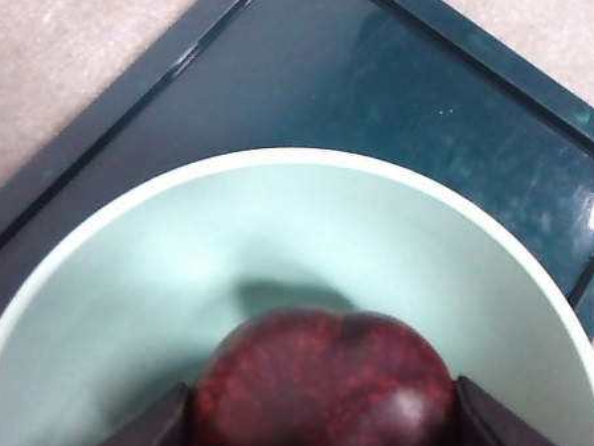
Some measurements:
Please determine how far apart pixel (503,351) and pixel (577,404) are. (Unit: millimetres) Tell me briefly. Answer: 20 millimetres
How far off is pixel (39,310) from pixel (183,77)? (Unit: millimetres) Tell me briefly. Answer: roughly 106 millimetres
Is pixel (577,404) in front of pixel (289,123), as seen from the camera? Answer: Yes
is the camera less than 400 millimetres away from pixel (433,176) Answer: Yes
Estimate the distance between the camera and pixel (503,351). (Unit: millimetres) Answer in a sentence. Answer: The camera is 136 millimetres from pixel (503,351).
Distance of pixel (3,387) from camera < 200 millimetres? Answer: Yes
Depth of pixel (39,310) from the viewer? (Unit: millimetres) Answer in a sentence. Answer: That's 115 millimetres.
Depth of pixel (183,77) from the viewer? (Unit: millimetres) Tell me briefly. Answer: Maybe 199 millimetres.
